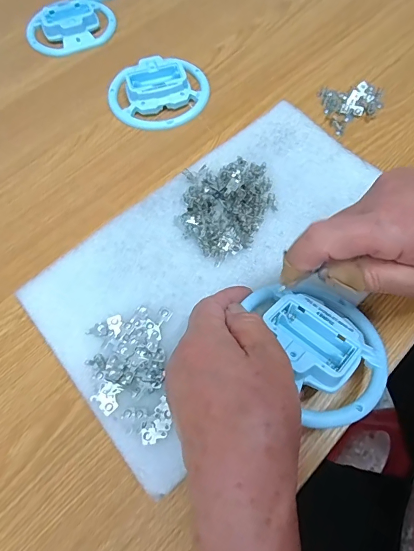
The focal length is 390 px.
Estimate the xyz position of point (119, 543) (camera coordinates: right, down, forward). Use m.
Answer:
(-0.053, 0.165, 0.244)

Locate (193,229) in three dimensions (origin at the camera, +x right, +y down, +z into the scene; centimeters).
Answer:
(-1.1, -3.9, 32.2)

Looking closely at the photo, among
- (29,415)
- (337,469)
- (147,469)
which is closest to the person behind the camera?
(147,469)

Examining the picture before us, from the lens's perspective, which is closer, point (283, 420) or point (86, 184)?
point (283, 420)

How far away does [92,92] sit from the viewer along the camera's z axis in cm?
42.1

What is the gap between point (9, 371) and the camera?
0.292m

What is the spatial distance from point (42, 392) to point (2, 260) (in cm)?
12.0

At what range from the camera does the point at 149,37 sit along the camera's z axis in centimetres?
46.2

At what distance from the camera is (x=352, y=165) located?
1.150ft

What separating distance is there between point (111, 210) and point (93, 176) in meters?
0.047

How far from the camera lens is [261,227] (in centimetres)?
32.3

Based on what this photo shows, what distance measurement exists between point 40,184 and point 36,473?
0.244m

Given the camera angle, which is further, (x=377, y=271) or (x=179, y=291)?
(x=179, y=291)

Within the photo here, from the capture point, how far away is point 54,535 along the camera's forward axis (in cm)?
24.7

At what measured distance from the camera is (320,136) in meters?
0.366

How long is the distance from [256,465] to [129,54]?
1.477 ft

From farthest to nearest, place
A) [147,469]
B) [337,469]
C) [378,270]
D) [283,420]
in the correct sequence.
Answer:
1. [337,469]
2. [147,469]
3. [378,270]
4. [283,420]

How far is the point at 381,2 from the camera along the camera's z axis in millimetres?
485

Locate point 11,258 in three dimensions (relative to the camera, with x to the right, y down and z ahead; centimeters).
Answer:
(-16.5, -1.5, 33.0)

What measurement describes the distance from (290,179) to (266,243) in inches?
2.74

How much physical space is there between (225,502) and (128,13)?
54.2 cm

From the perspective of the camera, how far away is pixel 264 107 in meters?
0.399

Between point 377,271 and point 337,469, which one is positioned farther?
point 337,469
